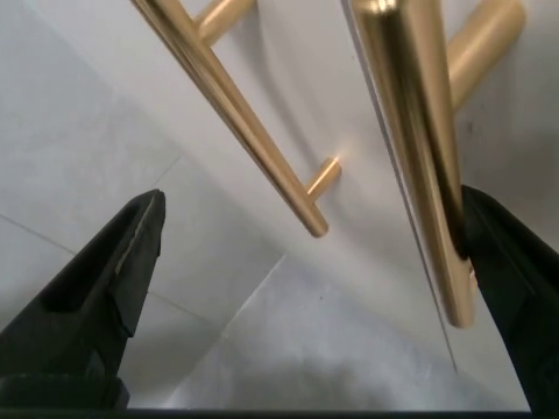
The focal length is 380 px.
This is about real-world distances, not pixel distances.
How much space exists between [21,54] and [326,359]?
0.683 meters

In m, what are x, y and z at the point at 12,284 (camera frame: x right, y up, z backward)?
(-0.354, -0.100, -0.503)

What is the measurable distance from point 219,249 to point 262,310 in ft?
0.806

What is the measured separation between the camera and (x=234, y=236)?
707 millimetres

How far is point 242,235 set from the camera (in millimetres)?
718

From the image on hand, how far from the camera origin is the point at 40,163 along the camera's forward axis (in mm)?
455

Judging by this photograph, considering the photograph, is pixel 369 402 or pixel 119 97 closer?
pixel 119 97

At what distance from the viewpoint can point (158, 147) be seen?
0.535 meters

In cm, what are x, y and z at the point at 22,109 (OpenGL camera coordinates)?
(-28.4, 11.0, -42.0)

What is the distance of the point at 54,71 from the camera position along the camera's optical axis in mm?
420

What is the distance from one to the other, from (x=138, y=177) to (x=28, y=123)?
0.148 m

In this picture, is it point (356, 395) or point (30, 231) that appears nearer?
point (30, 231)

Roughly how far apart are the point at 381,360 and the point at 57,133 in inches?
24.80

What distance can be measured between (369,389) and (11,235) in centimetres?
61.3

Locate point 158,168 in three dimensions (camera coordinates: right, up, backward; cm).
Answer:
(-17.3, 5.9, -55.0)

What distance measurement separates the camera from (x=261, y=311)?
87.4cm

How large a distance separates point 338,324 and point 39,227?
552mm

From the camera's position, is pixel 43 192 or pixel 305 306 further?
pixel 305 306

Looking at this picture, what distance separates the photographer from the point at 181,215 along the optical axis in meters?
0.613

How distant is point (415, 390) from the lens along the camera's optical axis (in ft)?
2.117

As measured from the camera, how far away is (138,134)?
1.670 feet
